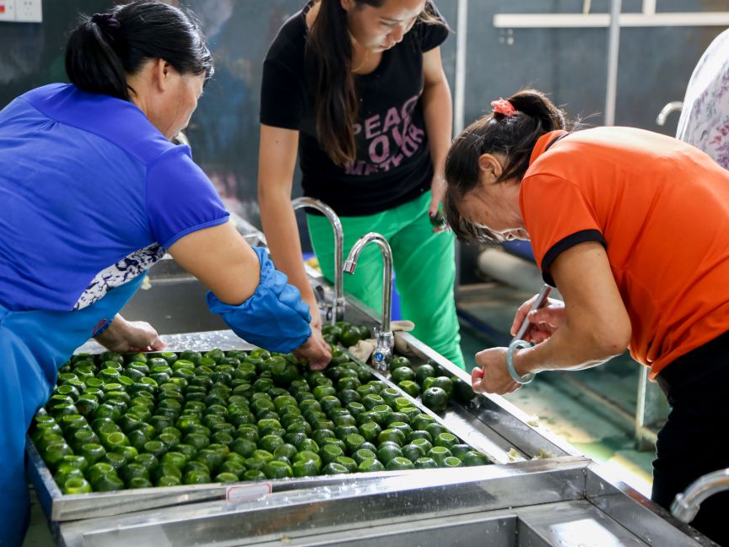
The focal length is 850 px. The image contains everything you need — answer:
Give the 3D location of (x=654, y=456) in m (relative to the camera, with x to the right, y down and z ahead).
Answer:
(1.39, 0.87, 4.07)

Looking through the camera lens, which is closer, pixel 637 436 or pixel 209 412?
pixel 209 412

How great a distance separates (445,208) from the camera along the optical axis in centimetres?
207

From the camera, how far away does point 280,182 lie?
286 cm

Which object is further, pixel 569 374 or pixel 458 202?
pixel 569 374

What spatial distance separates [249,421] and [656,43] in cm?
500

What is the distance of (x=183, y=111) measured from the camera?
83.5 inches

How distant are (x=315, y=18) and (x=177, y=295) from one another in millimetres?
1459

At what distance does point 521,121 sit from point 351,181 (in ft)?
4.25

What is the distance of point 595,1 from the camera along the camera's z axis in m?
5.89

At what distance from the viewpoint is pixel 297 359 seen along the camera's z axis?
2469 mm

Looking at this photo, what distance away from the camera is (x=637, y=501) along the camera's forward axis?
1632 mm

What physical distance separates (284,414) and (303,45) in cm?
131

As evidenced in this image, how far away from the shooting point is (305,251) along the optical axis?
19.5 ft

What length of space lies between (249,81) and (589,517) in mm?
4442

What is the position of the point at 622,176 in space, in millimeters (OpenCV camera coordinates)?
(517, -194, 1707)

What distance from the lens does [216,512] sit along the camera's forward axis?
5.13 ft

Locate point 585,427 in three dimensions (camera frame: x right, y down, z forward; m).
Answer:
(1.15, 0.80, 4.43)

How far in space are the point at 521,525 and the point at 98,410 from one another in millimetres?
1044

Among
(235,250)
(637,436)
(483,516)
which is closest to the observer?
(483,516)

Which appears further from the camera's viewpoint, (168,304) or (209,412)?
(168,304)

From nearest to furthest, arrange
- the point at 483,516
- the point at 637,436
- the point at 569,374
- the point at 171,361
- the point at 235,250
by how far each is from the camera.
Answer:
the point at 483,516, the point at 235,250, the point at 171,361, the point at 637,436, the point at 569,374

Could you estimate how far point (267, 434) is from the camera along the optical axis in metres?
2.01
